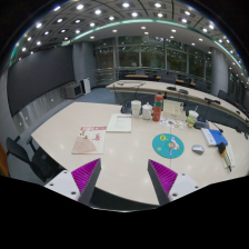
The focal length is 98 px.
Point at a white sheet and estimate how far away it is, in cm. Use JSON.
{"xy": [119, 123], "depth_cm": 77.3}
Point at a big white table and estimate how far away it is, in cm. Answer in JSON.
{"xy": [122, 150], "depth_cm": 56.0}
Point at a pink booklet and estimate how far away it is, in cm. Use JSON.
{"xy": [90, 139], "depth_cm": 64.3}
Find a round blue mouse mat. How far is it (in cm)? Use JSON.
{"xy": [168, 145], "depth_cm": 56.7}
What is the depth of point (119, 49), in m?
4.151
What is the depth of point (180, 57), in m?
3.511
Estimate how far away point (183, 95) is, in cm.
151.2
